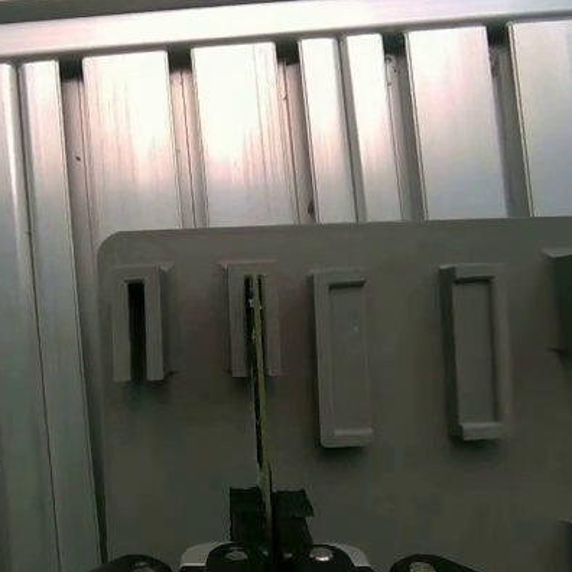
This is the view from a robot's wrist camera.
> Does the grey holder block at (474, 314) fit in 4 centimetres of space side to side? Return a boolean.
true
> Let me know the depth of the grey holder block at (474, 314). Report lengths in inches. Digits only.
7.6
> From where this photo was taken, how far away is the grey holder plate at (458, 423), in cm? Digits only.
19.2
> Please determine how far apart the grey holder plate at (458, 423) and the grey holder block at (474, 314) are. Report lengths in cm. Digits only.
3.7
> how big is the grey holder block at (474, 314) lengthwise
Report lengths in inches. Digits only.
2.3
